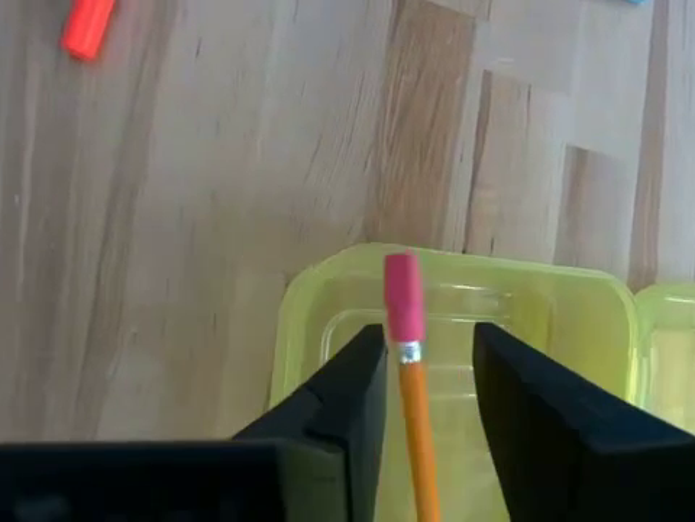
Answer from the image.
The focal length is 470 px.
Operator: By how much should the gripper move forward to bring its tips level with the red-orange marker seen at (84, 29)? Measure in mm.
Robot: 68 millimeters
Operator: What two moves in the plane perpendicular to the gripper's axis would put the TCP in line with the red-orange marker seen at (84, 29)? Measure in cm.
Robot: left by 10.9 centimeters, up by 7.3 centimeters
